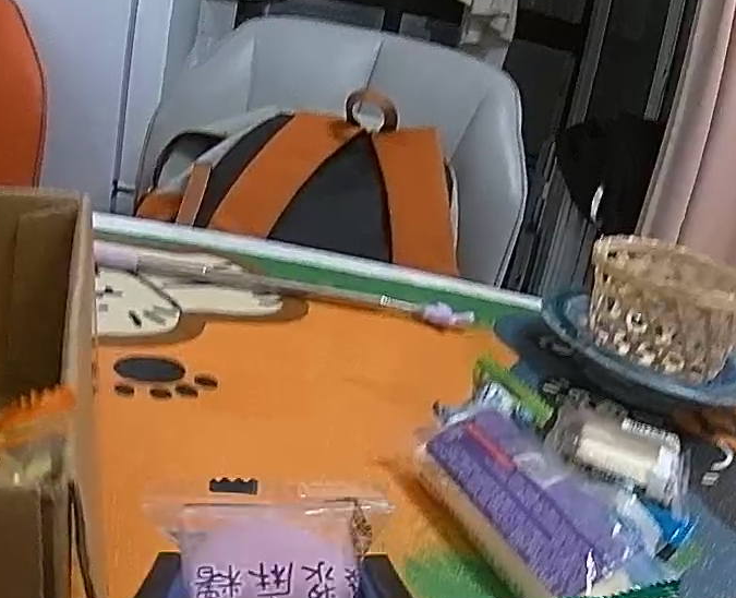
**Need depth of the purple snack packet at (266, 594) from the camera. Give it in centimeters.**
13.1 centimeters

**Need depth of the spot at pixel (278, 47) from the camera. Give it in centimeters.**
99.3 centimeters

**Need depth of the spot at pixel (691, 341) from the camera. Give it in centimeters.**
46.7 centimeters

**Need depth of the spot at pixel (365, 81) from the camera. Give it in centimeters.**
99.1 centimeters

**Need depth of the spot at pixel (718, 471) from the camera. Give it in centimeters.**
42.5 centimeters

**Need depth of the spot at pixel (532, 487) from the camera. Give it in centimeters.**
31.1 centimeters

